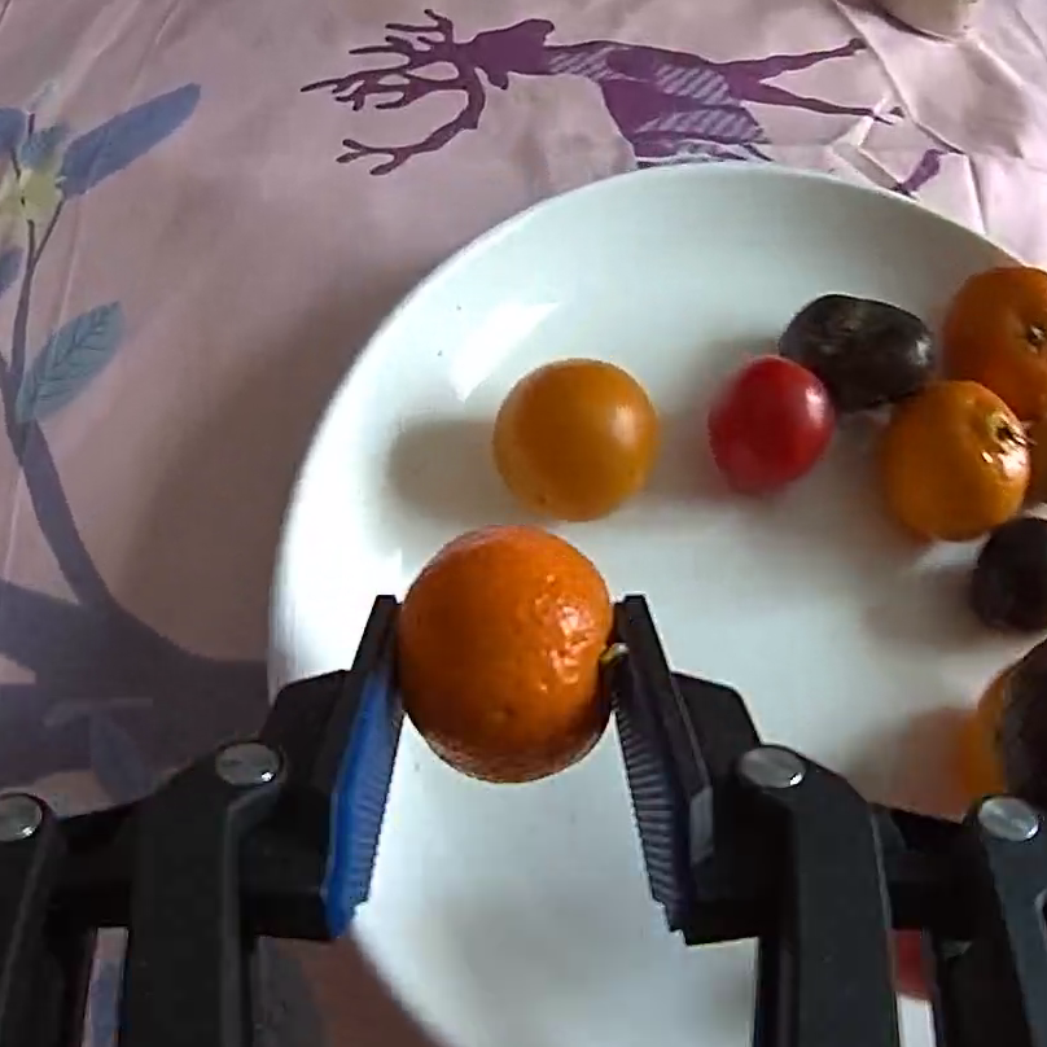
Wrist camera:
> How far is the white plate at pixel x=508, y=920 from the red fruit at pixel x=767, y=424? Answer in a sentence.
The distance separating the white plate at pixel x=508, y=920 and the red fruit at pixel x=767, y=424 is roughly 12.3cm.
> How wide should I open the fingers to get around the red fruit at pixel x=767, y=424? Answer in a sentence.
In reality, the red fruit at pixel x=767, y=424 is 3.2cm wide.
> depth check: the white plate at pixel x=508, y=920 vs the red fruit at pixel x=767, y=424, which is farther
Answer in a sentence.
Looking at the white plate at pixel x=508, y=920 and the red fruit at pixel x=767, y=424, the one further back is the red fruit.
